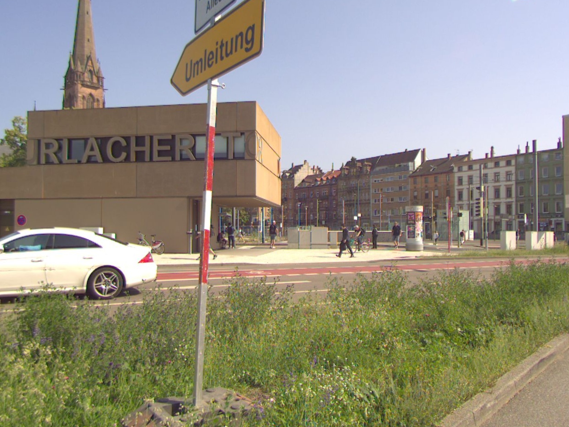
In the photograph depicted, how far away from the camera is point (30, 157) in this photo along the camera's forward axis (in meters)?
24.5

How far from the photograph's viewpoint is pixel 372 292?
250 inches

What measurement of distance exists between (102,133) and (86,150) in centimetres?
125

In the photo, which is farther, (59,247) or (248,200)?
(248,200)

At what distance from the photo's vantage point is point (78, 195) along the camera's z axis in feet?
79.0

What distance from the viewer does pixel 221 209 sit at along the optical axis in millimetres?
43202

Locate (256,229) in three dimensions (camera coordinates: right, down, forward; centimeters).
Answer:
(-389, 203, 6164)

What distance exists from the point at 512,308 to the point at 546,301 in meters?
1.12

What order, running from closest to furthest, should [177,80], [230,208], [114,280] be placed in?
[177,80] → [114,280] → [230,208]

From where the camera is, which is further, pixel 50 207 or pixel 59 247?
pixel 50 207

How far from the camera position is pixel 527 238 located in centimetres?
2701

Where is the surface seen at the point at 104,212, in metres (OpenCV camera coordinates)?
(-9.62, -0.06, 23.88)

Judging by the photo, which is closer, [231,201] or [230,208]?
[231,201]

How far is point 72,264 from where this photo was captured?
346 inches

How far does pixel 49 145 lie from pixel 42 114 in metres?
1.70

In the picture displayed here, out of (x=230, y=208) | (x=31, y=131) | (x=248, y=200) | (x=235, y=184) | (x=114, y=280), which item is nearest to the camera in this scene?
(x=114, y=280)

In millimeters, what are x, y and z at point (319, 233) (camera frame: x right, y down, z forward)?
(2352, 1335, 31112)

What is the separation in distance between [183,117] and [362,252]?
12245 mm

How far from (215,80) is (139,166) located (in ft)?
72.9

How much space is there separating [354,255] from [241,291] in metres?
16.5

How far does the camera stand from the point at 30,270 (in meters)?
8.41

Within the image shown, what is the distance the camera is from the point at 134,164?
2371 cm

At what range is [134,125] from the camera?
23.8 metres
